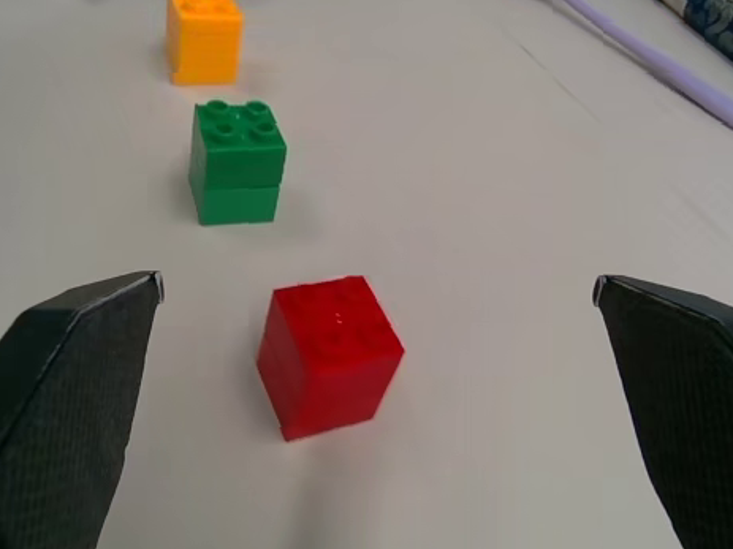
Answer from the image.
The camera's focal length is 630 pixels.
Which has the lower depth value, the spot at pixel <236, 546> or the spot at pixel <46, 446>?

spot at pixel <46, 446>

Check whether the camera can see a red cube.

yes

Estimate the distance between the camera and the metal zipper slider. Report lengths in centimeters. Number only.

not visible

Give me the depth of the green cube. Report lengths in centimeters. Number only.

23.0

